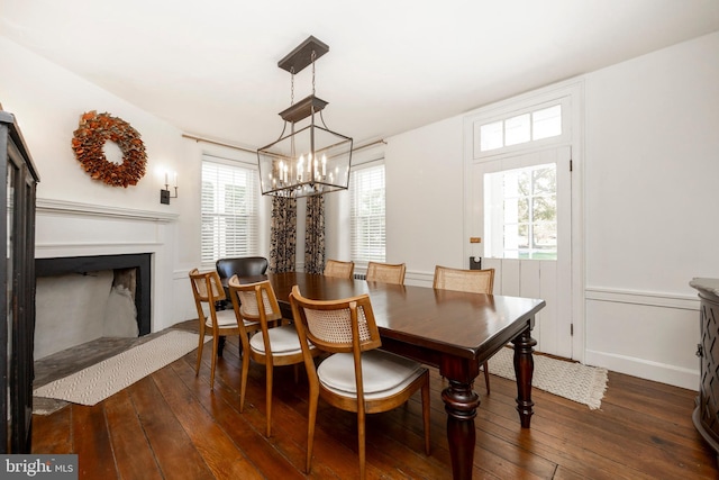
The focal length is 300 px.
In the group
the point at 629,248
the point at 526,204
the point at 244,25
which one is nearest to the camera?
the point at 244,25

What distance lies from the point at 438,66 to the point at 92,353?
4200 mm

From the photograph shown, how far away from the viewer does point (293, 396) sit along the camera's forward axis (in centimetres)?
213

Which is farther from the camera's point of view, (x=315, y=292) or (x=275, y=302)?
(x=315, y=292)

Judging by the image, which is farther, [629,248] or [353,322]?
[629,248]

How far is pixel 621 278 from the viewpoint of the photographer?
8.13 feet

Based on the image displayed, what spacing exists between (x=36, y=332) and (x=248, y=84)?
9.96 ft

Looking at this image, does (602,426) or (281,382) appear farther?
(281,382)

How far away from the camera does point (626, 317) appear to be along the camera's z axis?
245 centimetres

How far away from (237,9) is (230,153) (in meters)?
2.82

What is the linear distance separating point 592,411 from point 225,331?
8.52 feet

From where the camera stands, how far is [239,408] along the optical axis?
6.40 ft

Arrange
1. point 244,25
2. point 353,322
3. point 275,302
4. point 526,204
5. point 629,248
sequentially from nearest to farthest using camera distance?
point 353,322, point 275,302, point 244,25, point 629,248, point 526,204

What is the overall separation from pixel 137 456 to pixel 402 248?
10.3 feet

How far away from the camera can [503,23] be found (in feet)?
6.58

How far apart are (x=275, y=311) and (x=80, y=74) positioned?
2.96 metres

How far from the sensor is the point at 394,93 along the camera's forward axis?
2.99 meters

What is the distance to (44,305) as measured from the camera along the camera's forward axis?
9.32 feet

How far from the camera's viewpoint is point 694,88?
7.16 ft

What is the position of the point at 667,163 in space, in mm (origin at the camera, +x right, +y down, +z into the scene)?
(2358, -584, 2277)

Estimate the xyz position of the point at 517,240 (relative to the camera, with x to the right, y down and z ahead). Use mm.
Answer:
(1619, 0, 3055)

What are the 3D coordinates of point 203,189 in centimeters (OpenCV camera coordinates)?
(-222, -72, 424)

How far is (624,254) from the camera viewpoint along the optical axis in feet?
8.09
